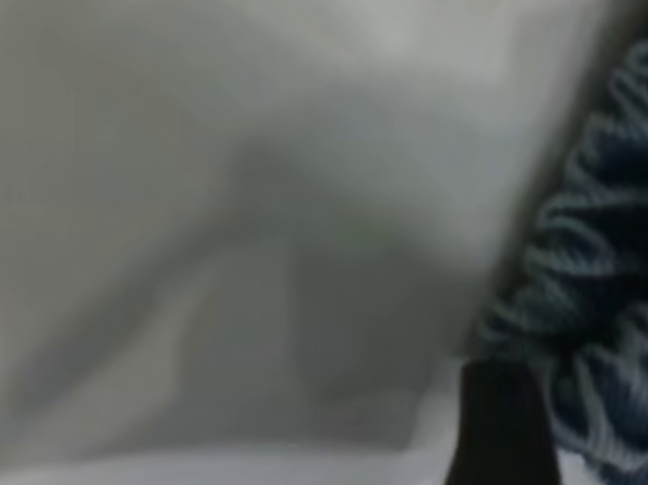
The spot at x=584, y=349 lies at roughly twelve centimetres from the camera.
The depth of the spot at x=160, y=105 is nine centimetres.
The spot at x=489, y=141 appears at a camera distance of eleven centimetres.
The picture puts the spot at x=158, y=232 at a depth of ten centimetres.
